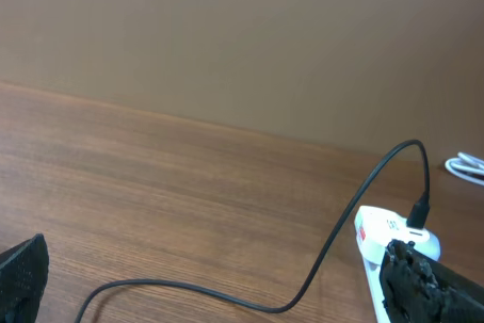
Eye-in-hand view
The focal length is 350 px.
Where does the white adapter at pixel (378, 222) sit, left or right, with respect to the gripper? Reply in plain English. Compared with the jaws, the white adapter at pixel (378, 222) is off to the right.
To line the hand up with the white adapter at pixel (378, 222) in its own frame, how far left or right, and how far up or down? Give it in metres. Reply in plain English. Aligning the claw with the white adapter at pixel (378, 222) in the tool frame takes 0.159 m to the right and 0.151 m down.
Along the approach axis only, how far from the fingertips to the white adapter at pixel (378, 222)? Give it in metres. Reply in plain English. In the gripper's forward direction, the gap from the tips to the white adapter at pixel (378, 222) measures 0.199 m.
